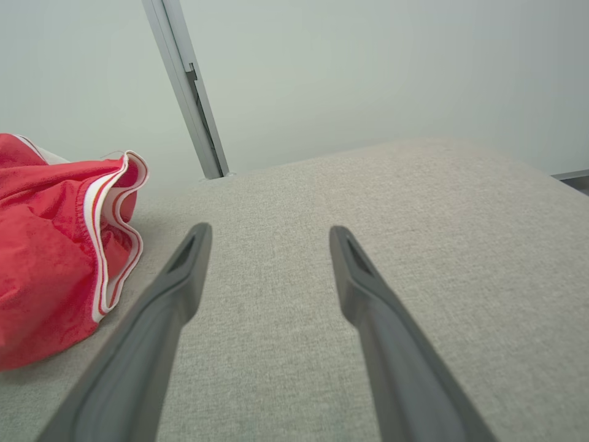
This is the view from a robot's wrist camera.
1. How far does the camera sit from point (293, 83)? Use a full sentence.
Looking through the camera, point (293, 83) is about 25.1in away.
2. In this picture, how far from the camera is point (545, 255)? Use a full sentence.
The distance between the camera and point (545, 255) comes out to 9.1in.
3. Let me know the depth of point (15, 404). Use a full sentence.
The estimated depth of point (15, 404) from the camera is 7.2in.
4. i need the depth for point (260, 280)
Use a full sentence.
Along the camera's viewing axis, point (260, 280) is 9.5in out.
